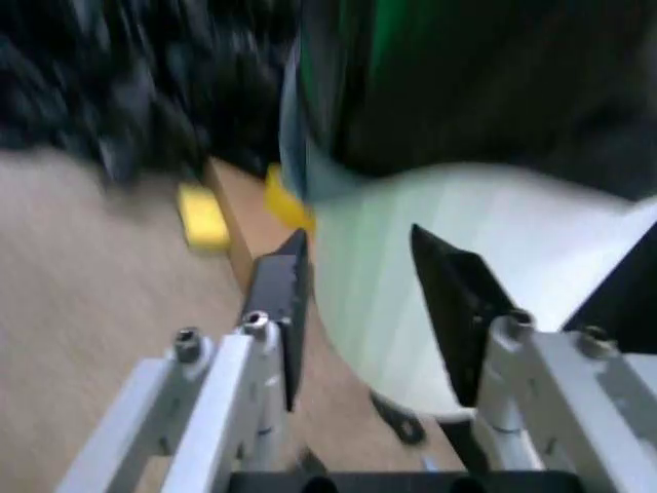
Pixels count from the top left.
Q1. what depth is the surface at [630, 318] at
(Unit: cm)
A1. around 36.5 cm

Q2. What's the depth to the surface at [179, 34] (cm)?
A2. around 63.5 cm

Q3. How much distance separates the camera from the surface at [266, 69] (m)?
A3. around 0.706 m

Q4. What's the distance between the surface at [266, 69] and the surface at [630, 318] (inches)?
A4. around 26.4 in

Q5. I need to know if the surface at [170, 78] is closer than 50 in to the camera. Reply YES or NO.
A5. YES

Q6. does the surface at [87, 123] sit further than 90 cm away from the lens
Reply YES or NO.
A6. NO

